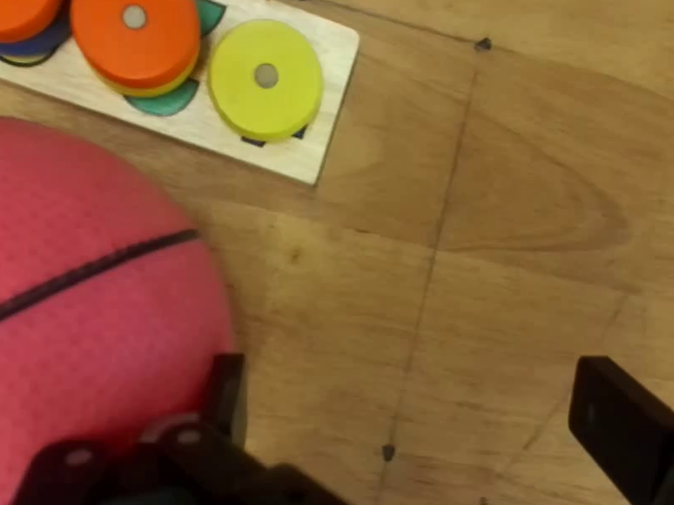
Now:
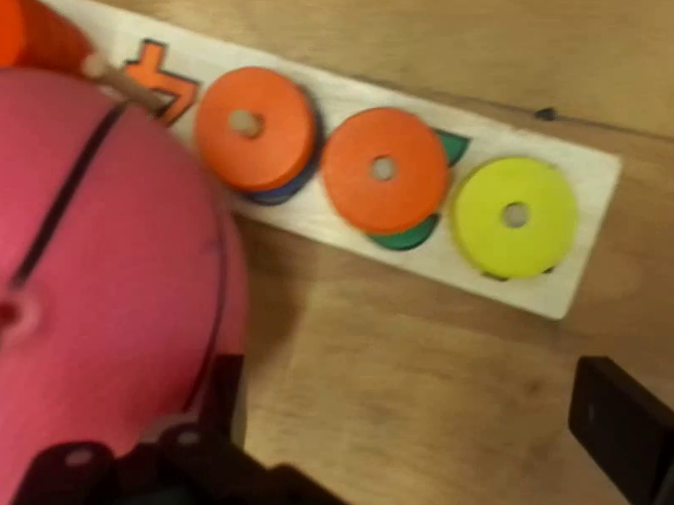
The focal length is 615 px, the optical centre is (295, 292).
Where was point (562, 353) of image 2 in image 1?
[319, 221]
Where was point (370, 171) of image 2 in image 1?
[122, 18]
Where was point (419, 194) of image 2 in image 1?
[173, 47]
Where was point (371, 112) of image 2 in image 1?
out of view
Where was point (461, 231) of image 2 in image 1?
[217, 92]
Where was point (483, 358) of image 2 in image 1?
[249, 227]
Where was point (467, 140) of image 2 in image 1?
[224, 7]
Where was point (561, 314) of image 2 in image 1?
[313, 178]
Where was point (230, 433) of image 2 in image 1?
on the gripper
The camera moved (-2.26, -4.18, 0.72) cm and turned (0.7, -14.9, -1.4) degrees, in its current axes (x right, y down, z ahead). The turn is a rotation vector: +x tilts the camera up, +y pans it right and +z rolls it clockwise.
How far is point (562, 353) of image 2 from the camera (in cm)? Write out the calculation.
Same point in image 1: (319, 221)
Lens distortion: small
Corrected for the turn = (319, 221) rotated by (-0.7, 14.9, 1.4) degrees = (486, 228)
Parallax in y = 228 - 353 = -125 px
Pixels from centre = 228 - 292 = -64 px
Depth = (focal length * move down - pixels from centre * move ahead) / parallax = (615 * (-4.18) - (-64) * 0.72) / (-125) = (-2570.7 - (-46.08)) / (-125) = -2524.62 / (-125) = 20.2 cm
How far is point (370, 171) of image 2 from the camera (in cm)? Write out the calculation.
Same point in image 1: (122, 18)
Lens distortion: small
Corrected for the turn = (122, 18) rotated by (-0.7, 14.9, 1.4) degrees = (293, 35)
Parallax in y = 35 - 171 = -136 px
Pixels from centre = 35 - 292 = -257 px
Depth = (focal length * move down - pixels from centre * move ahead) / parallax = (615 * (-4.18) - (-257) * 0.72) / (-136) = (-2570.7 - (-185.04)) / (-136) = -2385.66 / (-136) = 17.5 cm
